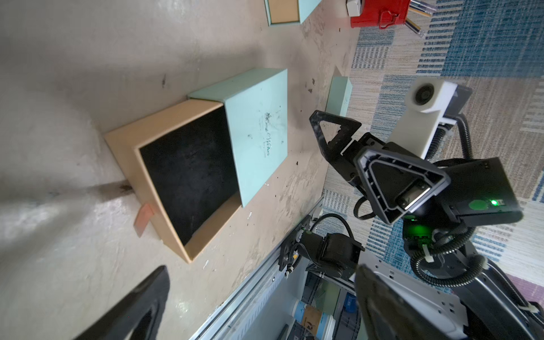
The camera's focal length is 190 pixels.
Given the spot at (123, 208) and the spot at (432, 186), the farther one from the lens is the spot at (432, 186).
Judging by eye, the spot at (44, 211) is 8.4 cm from the camera.
Measured point to point, the spot at (123, 208) and the spot at (428, 104) are 27.5 cm apart.
